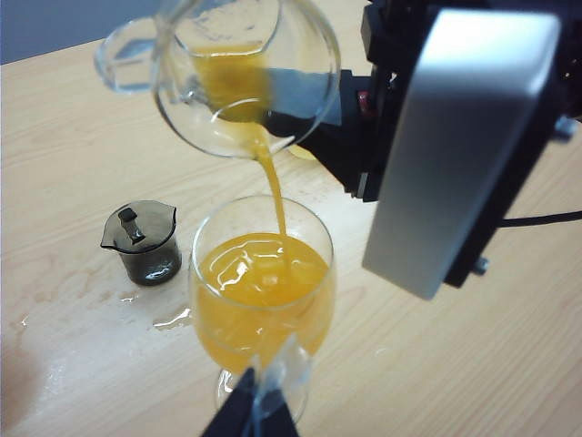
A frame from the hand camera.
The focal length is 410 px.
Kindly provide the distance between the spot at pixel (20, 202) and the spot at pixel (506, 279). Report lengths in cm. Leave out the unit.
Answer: 51.5
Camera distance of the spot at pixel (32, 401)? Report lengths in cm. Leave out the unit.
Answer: 31.9
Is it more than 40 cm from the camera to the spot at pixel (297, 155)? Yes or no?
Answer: yes
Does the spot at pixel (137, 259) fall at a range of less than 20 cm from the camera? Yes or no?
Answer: no
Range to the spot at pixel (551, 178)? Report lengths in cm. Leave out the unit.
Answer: 52.8
